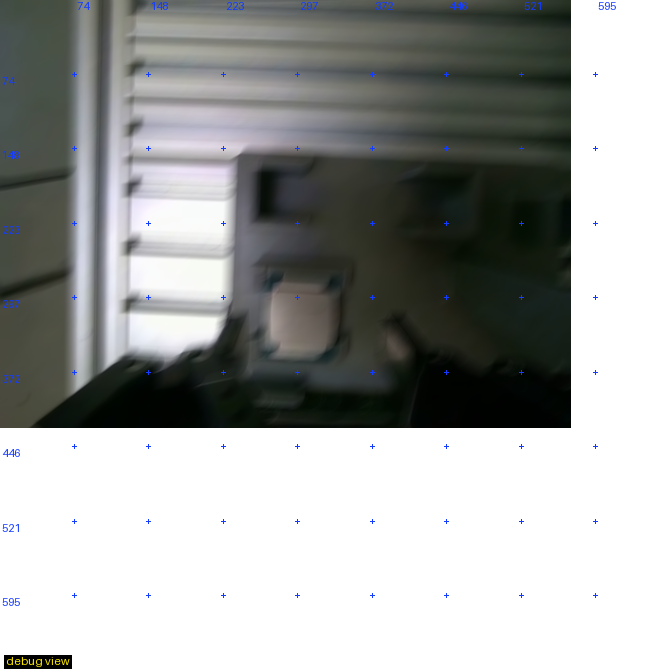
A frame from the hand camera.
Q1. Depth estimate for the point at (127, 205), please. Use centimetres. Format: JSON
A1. {"estimate_cm": 23.8}

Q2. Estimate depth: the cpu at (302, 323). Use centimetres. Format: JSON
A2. {"estimate_cm": 21.7}

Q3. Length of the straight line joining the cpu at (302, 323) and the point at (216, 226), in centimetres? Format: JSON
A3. {"estimate_cm": 8.5}

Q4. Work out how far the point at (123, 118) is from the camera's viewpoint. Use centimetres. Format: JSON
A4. {"estimate_cm": 23.5}

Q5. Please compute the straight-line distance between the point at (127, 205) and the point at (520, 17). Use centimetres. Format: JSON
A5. {"estimate_cm": 28.8}

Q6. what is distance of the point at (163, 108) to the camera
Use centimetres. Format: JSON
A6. {"estimate_cm": 23.5}

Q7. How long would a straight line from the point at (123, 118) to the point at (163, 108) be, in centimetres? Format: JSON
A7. {"estimate_cm": 2.8}

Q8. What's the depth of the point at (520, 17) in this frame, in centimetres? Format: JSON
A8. {"estimate_cm": 22.7}

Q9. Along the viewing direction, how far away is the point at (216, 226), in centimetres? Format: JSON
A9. {"estimate_cm": 23.7}

